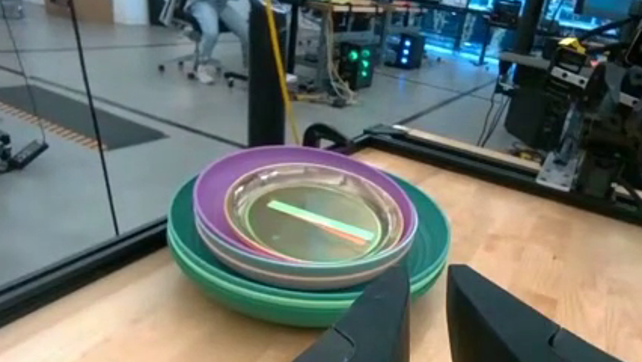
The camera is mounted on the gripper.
Would you say the point at (407, 118) lies more than 2.5 m from where the camera is?
A: No
B: Yes

B

camera to the point at (142, 80) distance pls
A: 4.54 m
B: 2.55 m
C: 8.09 m
D: 1.43 m

A

Of the point at (493, 223) and the point at (48, 64), which one is farther from the camera?
A: the point at (48, 64)
B: the point at (493, 223)

A

